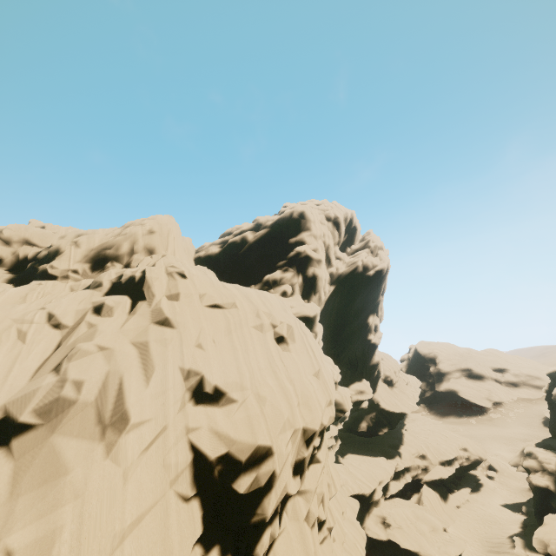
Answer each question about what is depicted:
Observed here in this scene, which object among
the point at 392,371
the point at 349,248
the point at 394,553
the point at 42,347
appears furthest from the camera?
the point at 392,371

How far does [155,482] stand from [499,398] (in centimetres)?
10050

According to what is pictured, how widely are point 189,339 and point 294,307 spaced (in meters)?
14.0

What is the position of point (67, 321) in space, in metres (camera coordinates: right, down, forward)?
(-10.10, 2.06, 13.33)

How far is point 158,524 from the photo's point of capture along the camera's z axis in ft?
27.7

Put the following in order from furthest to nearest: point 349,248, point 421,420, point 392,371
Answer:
point 421,420, point 392,371, point 349,248

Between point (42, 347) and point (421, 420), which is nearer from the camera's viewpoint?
point (42, 347)

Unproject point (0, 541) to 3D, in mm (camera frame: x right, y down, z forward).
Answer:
(-6334, 6017, 6344)

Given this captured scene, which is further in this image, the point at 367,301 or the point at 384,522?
the point at 367,301

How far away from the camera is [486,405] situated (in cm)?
7731

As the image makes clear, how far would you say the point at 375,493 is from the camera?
3425cm

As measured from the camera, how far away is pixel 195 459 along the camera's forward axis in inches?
401

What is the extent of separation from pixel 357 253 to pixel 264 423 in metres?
34.4

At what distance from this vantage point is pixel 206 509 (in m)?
9.79

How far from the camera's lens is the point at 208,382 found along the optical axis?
11484 mm

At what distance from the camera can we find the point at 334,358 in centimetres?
4209

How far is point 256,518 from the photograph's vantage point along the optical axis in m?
10.1

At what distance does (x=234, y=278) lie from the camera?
32094mm

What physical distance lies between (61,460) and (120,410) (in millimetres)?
1739

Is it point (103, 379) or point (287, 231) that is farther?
point (287, 231)

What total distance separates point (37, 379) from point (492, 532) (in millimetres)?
52514

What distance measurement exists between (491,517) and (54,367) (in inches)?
2174

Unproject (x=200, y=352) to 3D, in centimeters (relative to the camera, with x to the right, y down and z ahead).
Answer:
(-335, 320, 1198)
